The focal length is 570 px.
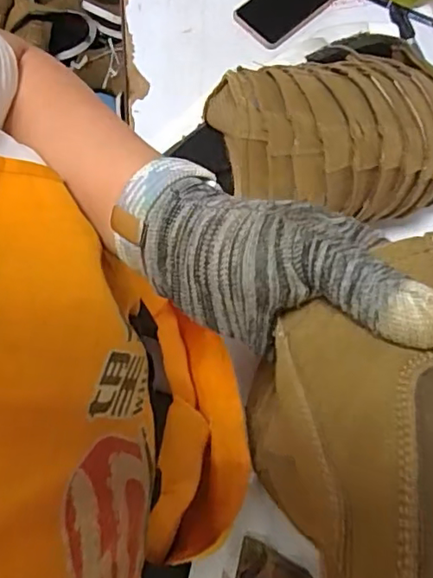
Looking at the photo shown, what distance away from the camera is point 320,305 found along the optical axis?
0.251 metres

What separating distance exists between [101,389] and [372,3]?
0.705m

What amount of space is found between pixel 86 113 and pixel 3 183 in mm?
96

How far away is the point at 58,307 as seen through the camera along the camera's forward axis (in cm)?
26.9

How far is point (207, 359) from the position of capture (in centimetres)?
48.2

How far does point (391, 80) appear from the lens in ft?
1.916

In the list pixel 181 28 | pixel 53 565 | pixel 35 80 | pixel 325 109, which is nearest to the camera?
pixel 53 565

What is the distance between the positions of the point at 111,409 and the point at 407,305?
0.572 ft

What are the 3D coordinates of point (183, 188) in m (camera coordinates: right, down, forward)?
(-0.016, -0.050, 0.276)

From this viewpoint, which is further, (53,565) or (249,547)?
(249,547)

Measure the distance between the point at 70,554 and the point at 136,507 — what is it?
0.180 ft

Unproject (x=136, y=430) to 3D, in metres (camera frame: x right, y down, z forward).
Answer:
(-0.046, 0.076, 0.340)

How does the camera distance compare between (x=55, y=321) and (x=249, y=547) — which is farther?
(x=249, y=547)

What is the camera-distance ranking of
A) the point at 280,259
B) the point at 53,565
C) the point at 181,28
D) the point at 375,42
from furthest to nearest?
the point at 181,28
the point at 375,42
the point at 53,565
the point at 280,259

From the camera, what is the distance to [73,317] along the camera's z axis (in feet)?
0.907

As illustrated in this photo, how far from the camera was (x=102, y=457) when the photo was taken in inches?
12.26

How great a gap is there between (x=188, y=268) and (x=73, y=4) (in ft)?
4.801

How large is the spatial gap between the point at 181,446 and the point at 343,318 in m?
0.219

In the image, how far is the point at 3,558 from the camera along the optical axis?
0.238 m

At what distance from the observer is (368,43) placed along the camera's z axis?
2.137 ft

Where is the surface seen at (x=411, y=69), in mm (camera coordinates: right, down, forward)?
(208, -235, 598)

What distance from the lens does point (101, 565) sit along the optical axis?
0.288m

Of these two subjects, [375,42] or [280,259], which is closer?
[280,259]
